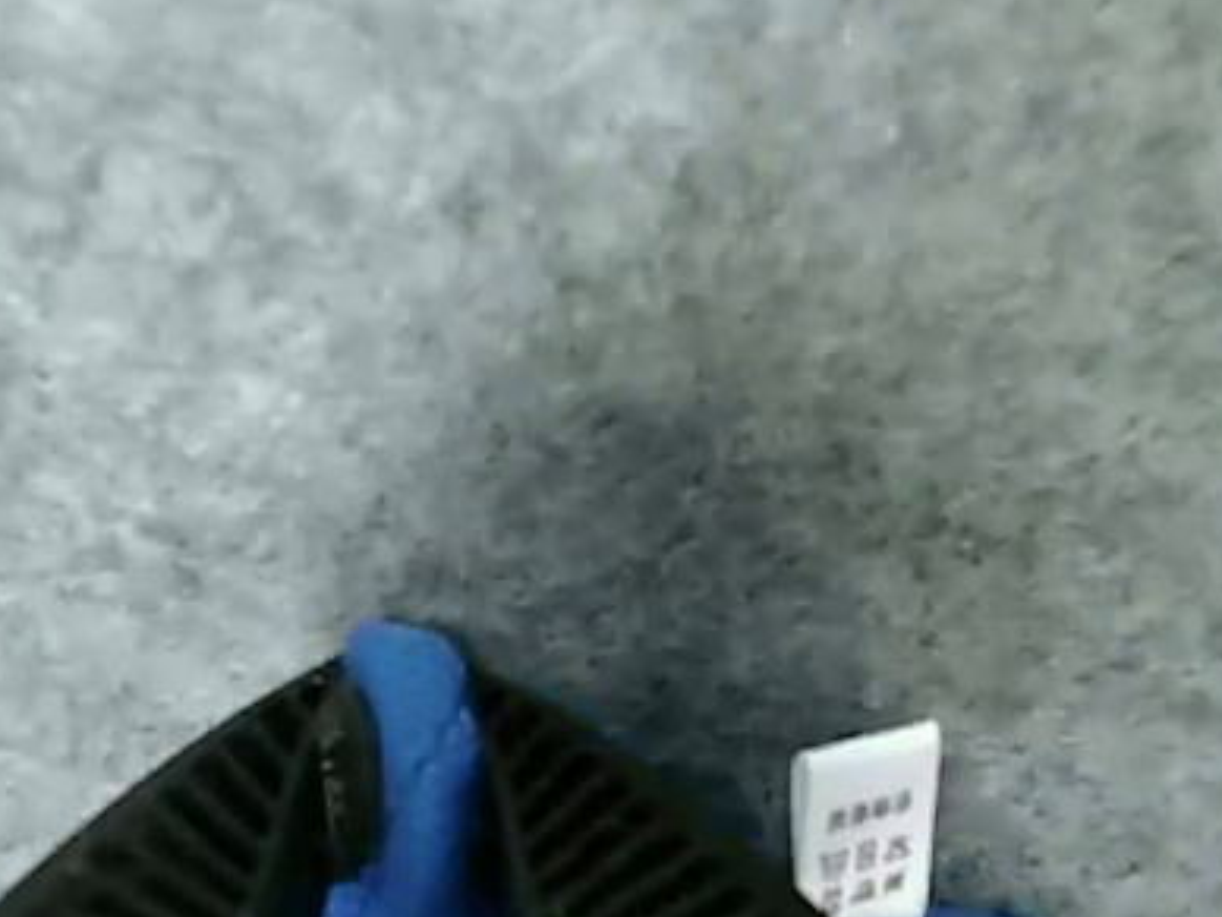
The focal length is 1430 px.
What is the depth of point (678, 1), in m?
0.100
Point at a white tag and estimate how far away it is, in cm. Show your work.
Location: (864, 827)
Edges: (792, 827), (933, 827)
Size in pixels = 933 − 792 = 141 px
True size ≈ 1.3 cm
Distance from the camera = focal length × true size ÷ size in pixels = 1430 × 1.3 ÷ 141 = 13.2 cm
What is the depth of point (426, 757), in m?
0.119
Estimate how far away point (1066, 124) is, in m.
0.102
